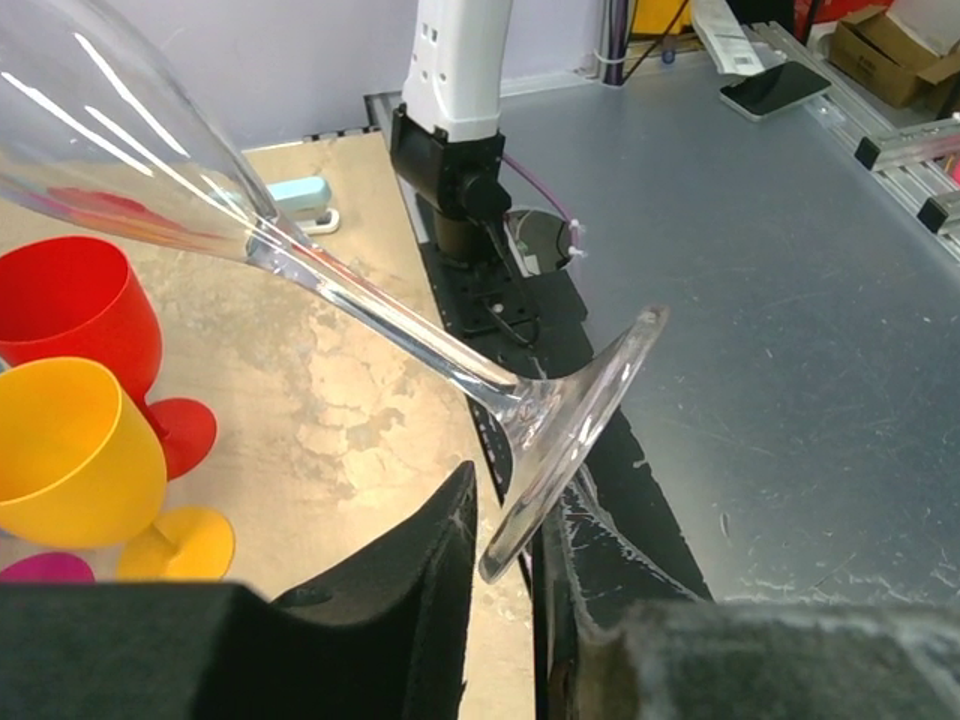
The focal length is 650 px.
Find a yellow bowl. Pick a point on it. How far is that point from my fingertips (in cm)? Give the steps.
Where the fingertips would meet: at (516, 475), depth: about 14.8 cm
Yellow bowl: at (44, 458), depth: about 35.4 cm
Ahead = object depth - fingertip depth = 35.4 - 14.8 = 20.6 cm
Right of the fingertips: about -27.4 cm
Down from the fingertips: about 2.6 cm
Straight-line distance = sqrt(ahead^2 + right^2 + down^2) = sqrt(20.6^2 + (-27.4)^2 + 2.6^2) = 34.4 cm
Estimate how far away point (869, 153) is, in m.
0.723
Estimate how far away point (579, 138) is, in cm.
73.6
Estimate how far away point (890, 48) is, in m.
2.403
